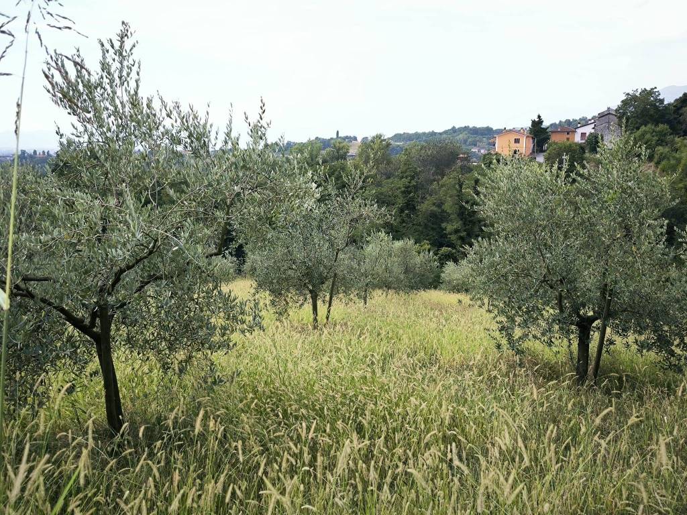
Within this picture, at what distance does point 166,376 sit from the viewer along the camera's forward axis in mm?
7277

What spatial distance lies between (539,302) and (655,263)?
2.37 meters

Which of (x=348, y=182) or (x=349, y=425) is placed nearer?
(x=349, y=425)

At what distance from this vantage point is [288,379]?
7.34 meters

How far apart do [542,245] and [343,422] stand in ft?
20.6

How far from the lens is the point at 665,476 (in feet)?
16.2

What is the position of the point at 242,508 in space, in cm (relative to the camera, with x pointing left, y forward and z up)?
(98, 425, -244)

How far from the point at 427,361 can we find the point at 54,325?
6955 millimetres

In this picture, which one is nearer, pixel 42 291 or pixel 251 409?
pixel 42 291

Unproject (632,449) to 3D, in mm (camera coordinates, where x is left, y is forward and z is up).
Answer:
(-3840, 5809, -2555)

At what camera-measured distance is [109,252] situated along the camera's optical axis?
4312 millimetres

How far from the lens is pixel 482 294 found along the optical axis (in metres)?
10.7

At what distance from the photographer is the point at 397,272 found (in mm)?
30266

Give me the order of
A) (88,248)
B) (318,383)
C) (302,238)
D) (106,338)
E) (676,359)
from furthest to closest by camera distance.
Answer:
(302,238), (676,359), (318,383), (106,338), (88,248)

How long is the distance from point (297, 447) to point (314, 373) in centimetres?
198

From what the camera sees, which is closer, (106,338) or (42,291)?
(42,291)

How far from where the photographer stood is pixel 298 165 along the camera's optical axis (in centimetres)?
690

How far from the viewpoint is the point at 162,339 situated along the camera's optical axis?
230 inches

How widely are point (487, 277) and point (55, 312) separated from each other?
28.2 ft

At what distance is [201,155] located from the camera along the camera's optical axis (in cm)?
611

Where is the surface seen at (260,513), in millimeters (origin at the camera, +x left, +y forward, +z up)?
(865, 4562, -2680)

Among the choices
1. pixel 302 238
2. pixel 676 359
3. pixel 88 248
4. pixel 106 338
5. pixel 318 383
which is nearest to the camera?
pixel 88 248

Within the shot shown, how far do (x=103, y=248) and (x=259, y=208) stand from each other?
2.07 m
